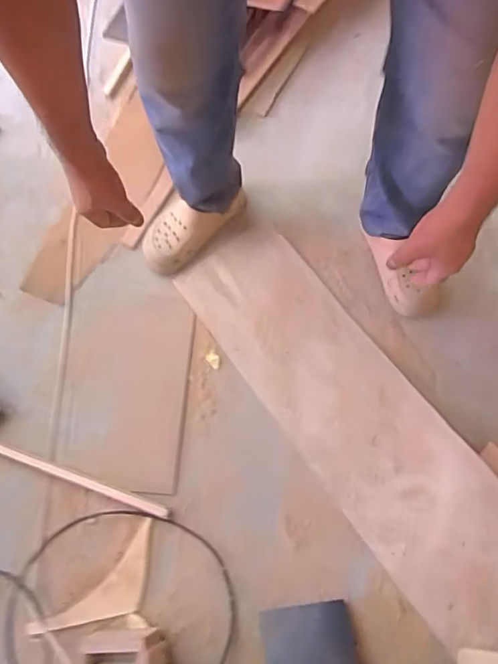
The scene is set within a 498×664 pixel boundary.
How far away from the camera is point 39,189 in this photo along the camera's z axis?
1066 mm

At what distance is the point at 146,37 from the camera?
53.9 cm

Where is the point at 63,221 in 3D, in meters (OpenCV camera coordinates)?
(-0.414, -0.247, 1.057)

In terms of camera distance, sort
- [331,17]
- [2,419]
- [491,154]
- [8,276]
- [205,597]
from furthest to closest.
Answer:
[331,17]
[8,276]
[2,419]
[205,597]
[491,154]

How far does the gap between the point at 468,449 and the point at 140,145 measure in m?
0.996

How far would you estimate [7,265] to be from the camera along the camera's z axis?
40.13 inches

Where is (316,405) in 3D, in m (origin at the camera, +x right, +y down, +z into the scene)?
(0.129, 0.141, 0.907)

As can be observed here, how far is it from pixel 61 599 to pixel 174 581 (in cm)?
19.1

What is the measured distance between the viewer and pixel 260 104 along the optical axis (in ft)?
3.608

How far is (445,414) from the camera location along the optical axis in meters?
0.876

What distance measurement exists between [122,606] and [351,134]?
104.7 cm

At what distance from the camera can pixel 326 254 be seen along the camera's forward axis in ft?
3.230

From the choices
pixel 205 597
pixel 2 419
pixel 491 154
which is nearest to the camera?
pixel 491 154

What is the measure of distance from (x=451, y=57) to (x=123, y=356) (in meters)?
0.748

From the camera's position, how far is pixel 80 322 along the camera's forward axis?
966mm

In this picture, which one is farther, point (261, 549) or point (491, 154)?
point (261, 549)

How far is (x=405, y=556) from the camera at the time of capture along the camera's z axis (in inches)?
31.97

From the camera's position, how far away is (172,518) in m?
0.841

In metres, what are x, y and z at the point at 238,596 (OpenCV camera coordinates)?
(-0.018, 0.450, 0.805)

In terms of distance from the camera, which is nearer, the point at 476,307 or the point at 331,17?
the point at 476,307

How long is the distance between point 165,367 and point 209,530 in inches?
12.50

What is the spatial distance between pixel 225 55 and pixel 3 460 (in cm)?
78.4

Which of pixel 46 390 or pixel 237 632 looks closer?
pixel 237 632
